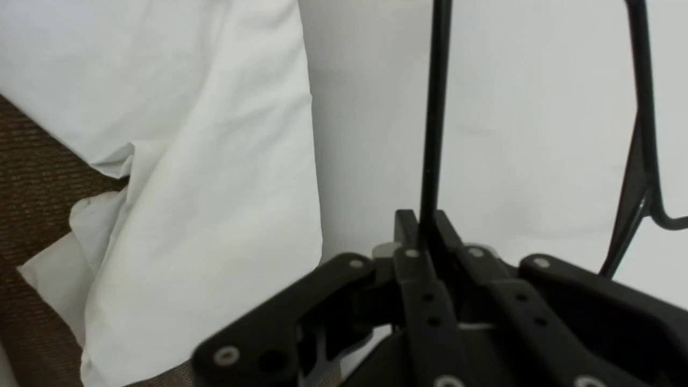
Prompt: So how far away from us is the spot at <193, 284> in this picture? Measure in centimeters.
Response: 25 centimetres

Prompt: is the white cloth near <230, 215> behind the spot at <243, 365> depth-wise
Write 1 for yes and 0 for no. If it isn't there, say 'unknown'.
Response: 1

